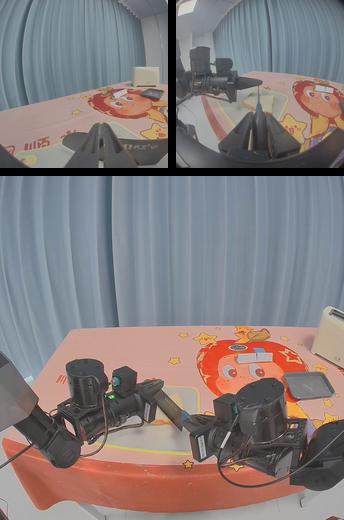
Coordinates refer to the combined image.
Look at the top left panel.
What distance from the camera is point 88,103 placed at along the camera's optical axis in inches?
13.13

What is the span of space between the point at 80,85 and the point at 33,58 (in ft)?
2.240

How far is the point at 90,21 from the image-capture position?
3.403 ft

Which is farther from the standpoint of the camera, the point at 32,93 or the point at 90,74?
the point at 90,74

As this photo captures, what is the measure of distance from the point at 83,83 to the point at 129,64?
1281 millimetres

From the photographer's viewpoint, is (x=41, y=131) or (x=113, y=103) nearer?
(x=41, y=131)

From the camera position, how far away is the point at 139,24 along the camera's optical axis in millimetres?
1802

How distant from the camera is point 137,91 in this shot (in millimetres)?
403

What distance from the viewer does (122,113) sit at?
216mm

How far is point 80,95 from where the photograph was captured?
0.466 m

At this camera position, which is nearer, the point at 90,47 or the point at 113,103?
the point at 113,103

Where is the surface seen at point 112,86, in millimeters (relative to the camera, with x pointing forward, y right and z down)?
(602, 236, 20)

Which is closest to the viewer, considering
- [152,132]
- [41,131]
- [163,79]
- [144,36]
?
[152,132]

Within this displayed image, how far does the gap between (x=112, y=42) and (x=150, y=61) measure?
185.4 cm

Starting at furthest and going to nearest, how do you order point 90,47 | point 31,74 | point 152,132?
1. point 90,47
2. point 31,74
3. point 152,132

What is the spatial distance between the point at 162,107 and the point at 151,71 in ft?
1.262

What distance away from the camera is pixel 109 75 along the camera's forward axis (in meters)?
1.315

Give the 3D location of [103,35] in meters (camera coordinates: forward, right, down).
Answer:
(1.164, 0.301, -0.867)

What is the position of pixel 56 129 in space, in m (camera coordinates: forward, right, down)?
(0.186, -0.079, 0.122)

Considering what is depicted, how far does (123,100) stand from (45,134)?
319 mm

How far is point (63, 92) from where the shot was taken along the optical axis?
96.1 cm

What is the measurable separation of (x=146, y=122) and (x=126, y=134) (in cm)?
7.9

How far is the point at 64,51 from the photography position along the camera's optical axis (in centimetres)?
93.7
